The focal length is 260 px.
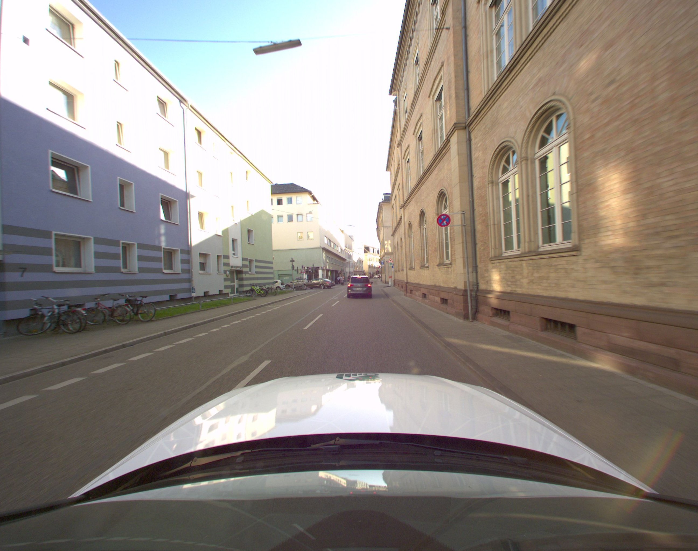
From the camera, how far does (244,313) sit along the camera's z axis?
1257 cm

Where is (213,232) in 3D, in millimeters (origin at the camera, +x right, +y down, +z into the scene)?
(-9751, -2819, 18116)

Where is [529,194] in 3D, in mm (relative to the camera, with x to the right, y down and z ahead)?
(3771, -1689, 5596)

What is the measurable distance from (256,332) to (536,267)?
697 cm

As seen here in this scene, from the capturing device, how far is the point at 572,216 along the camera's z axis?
439cm

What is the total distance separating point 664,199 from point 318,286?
33085mm

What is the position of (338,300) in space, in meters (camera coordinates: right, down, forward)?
(-0.95, 1.67, 16.64)

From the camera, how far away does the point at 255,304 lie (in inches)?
630

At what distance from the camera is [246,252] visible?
22.9m

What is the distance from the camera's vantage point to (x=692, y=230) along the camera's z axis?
9.34 ft

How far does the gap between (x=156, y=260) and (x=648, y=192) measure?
16866 millimetres

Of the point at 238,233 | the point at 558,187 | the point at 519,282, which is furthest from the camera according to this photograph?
the point at 238,233

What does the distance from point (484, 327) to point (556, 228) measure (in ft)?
9.29

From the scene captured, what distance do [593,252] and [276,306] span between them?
14.1 metres

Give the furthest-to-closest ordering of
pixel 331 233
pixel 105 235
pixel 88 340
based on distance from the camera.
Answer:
pixel 331 233, pixel 105 235, pixel 88 340

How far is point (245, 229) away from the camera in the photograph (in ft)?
75.7

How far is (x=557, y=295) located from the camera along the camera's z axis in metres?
4.82

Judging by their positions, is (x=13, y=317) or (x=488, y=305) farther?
(x=13, y=317)

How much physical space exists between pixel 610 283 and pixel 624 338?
2.53 ft

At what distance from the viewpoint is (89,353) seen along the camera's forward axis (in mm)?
5947

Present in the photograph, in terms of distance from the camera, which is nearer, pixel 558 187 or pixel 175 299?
pixel 558 187

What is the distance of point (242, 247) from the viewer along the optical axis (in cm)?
2226

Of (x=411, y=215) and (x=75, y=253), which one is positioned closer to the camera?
(x=75, y=253)
